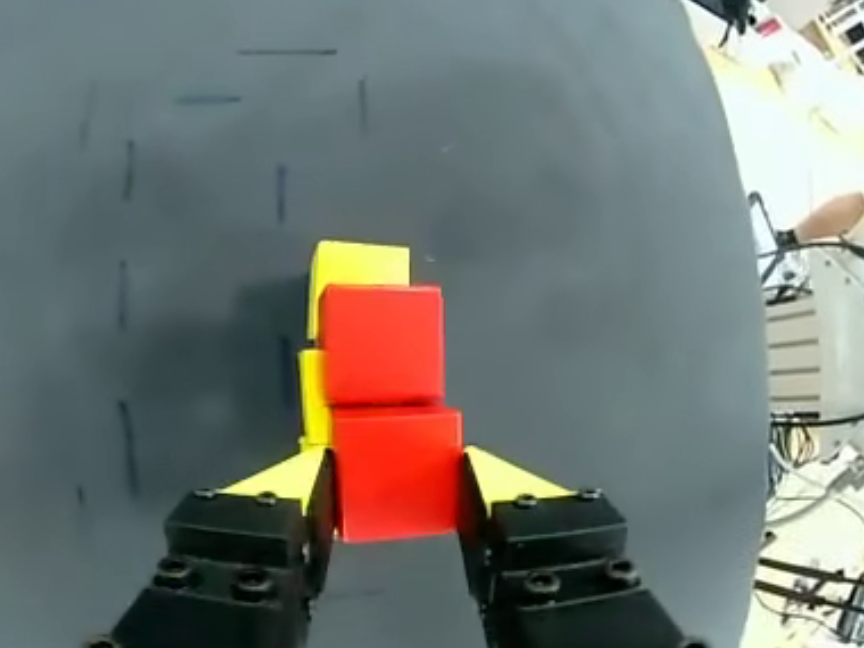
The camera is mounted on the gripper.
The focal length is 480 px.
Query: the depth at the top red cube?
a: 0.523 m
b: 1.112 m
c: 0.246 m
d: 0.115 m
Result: d
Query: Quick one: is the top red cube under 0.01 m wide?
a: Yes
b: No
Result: b
